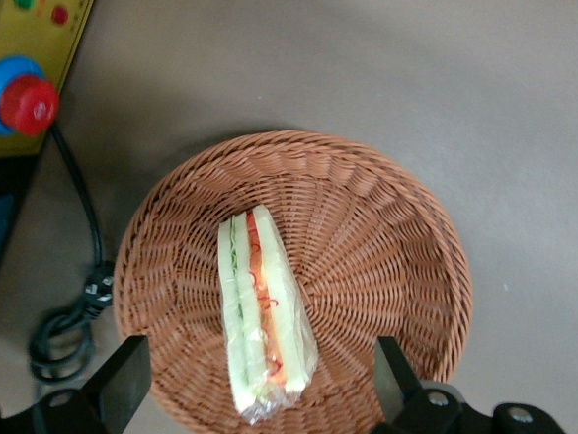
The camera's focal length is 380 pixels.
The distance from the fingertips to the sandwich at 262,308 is 11.4 cm.
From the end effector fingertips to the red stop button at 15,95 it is 23.9 cm.
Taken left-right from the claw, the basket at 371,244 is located 8.1 cm to the right.
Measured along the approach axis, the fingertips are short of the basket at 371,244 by 17.8 cm.
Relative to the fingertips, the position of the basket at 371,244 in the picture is higher.
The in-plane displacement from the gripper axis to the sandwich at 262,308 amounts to 1.0 cm to the left and 3.1 cm down.
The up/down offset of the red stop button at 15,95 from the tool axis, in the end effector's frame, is 11.8 cm up.
